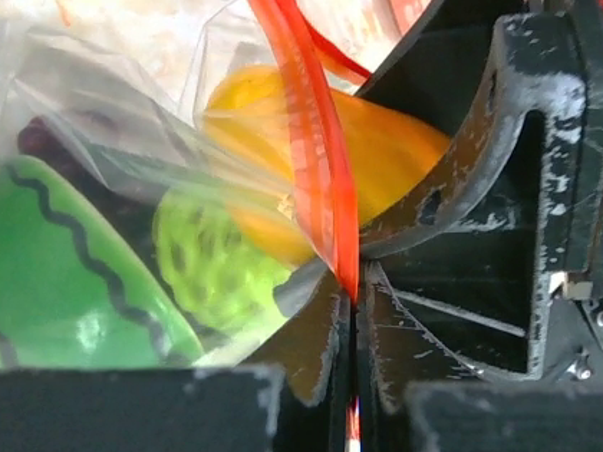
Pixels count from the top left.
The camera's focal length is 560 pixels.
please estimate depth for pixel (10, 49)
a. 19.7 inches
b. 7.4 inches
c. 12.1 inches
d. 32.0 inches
c
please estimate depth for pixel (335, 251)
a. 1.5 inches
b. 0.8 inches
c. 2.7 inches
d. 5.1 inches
d
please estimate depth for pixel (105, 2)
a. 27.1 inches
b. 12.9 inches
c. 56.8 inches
b
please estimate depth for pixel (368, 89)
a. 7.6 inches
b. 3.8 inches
a
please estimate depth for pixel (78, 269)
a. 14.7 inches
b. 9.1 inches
b
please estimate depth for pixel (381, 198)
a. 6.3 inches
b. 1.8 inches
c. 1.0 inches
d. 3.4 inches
a
